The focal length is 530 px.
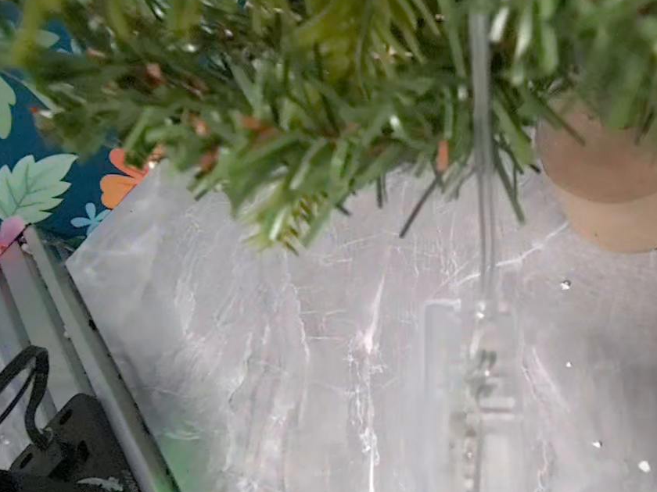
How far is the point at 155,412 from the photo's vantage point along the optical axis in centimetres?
36.3

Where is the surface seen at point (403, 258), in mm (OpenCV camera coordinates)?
(47, 7, 312)

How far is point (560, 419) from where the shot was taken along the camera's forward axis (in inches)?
8.50

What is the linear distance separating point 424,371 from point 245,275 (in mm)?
158

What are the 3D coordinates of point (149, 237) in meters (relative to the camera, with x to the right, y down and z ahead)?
(-0.130, -0.002, 0.461)

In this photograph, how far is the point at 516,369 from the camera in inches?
9.28

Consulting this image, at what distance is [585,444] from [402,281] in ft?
0.443

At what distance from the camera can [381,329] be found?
29.7 cm

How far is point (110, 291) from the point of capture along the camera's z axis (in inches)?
17.89

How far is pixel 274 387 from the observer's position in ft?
1.049

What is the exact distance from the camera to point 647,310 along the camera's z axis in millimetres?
216

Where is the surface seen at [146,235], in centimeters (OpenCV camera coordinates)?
(-13.3, -0.4, 46.4)

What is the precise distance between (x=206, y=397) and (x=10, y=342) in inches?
8.94

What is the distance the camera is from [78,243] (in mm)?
584

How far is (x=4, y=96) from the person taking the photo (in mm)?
529
